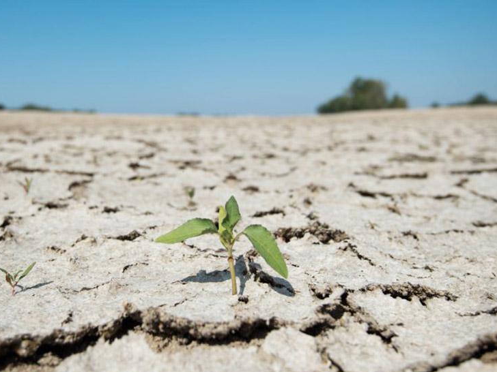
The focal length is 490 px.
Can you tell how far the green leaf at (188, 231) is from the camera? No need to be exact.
29 cm from the camera.
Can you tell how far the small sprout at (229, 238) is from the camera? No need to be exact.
31 cm from the camera.
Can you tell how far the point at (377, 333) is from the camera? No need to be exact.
28 cm from the camera.
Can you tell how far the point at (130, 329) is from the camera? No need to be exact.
28 cm from the camera.
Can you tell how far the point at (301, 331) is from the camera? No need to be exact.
28 cm from the camera.
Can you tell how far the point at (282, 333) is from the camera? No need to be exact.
28 cm from the camera.
